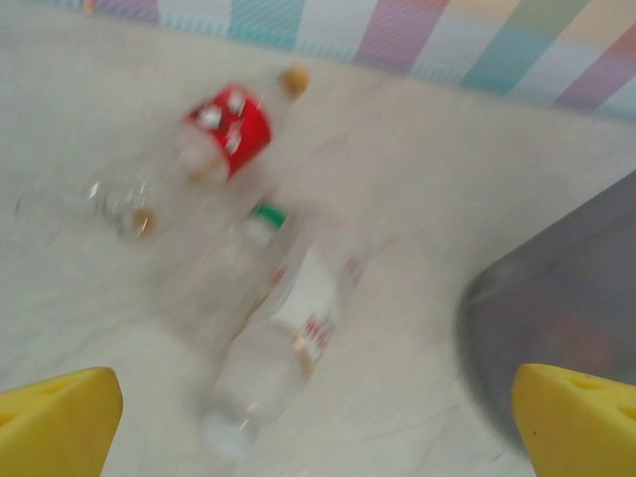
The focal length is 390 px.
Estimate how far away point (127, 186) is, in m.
0.367
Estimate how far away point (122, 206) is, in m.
0.357
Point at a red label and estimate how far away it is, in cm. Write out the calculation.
Location: (233, 118)
Edge pixels: (213, 97), (256, 154)
Size in the image = √((256 − 213)² + (154 − 97)²) = 71 px
True size ≈ 6.4 cm
Depth = focal length × true size ÷ size in the image = 390 × 6.4 ÷ 71 = 35.2 cm
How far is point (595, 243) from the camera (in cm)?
25.2
